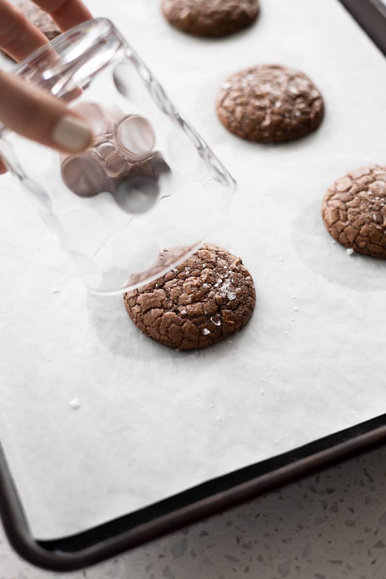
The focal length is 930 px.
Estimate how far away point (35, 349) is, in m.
0.538
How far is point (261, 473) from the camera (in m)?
0.480
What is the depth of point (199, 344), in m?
0.529
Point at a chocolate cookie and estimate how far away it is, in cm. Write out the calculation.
Position in the image: (195, 300)
Edge pixels: (135, 323), (252, 280)
Size in pixels = sqrt((252 - 135)^2 + (323 - 280)^2) = 125 px
Real size ≈ 7.2 cm
Distance from the camera = focal length * real size / size in pixels = 930 * 7.2 / 125 = 53.6 cm
